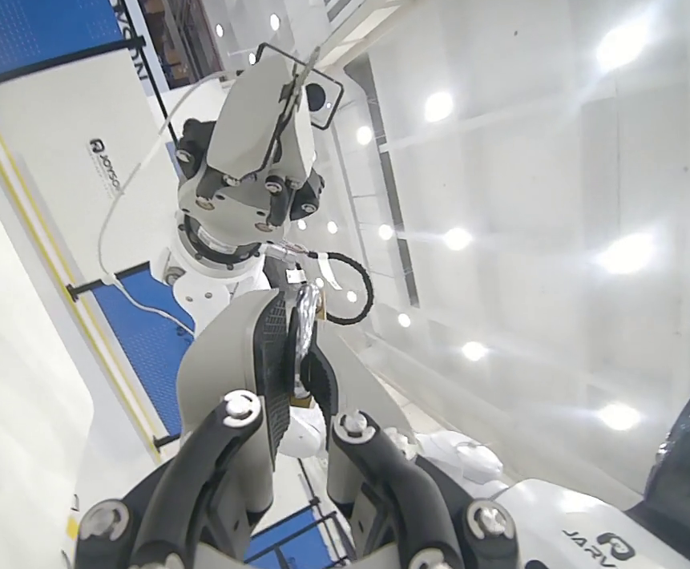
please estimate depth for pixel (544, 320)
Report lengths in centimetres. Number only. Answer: 533.9
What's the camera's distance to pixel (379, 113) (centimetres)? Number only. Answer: 621.3
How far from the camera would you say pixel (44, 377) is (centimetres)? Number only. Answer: 43.1
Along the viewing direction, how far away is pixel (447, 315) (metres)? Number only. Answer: 6.345
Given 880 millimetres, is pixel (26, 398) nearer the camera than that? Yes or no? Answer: yes
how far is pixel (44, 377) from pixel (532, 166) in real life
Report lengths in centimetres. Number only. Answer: 534.6
